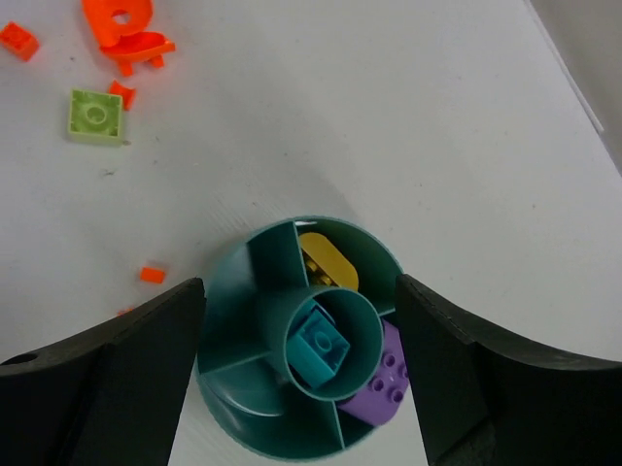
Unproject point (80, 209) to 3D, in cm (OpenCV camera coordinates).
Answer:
(-16.7, -1.9, 27.3)

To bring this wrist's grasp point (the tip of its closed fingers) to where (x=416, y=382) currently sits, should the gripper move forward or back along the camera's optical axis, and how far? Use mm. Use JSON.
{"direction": "back", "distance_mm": 31}

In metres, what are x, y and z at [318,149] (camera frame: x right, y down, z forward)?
(0.005, -0.079, 0.350)

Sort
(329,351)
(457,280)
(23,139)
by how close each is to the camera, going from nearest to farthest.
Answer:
(329,351) → (23,139) → (457,280)

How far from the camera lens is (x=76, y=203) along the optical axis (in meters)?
0.273

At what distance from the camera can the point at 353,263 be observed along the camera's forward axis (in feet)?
0.969

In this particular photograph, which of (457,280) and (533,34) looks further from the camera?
(533,34)

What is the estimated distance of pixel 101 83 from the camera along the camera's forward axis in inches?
11.22

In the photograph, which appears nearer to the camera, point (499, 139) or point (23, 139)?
point (23, 139)

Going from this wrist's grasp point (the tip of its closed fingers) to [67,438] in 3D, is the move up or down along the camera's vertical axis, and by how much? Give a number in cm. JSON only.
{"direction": "down", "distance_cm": 1.7}

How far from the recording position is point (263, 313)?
0.812 ft

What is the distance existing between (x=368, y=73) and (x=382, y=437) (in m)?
0.347

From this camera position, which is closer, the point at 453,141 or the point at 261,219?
the point at 261,219

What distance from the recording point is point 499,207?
430 mm

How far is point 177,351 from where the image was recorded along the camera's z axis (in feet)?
0.390

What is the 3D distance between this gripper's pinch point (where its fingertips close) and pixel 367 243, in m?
0.124

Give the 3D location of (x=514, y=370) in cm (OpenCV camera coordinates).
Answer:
(3.2, 2.1, 6.1)

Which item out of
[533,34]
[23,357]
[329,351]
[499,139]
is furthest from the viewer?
[533,34]

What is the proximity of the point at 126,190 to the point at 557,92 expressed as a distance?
1.702 feet

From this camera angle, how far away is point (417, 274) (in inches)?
14.98

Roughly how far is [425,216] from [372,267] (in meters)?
0.135

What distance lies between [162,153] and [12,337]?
0.162 metres

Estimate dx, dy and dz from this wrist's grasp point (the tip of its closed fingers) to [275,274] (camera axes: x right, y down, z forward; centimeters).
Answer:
(-2.1, 0.8, 12.1)

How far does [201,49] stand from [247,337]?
0.770 feet

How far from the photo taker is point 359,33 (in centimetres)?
37.7

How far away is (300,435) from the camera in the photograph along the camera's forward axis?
0.825ft

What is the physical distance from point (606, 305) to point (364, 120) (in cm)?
40.4
